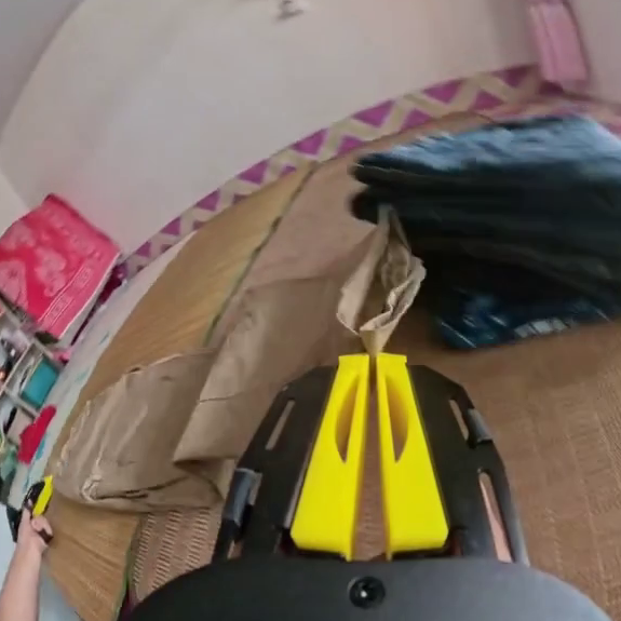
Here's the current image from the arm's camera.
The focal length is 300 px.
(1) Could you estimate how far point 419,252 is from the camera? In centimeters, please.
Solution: Roughly 45.4cm from the viewpoint.
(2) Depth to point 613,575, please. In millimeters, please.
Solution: Its depth is about 111mm.
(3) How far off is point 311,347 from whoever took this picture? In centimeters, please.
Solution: Its depth is about 55.8cm.
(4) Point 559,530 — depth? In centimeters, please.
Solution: The depth is 18.1cm.
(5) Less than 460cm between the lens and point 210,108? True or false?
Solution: True.
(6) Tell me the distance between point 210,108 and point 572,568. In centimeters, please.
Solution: 270.4cm or so.
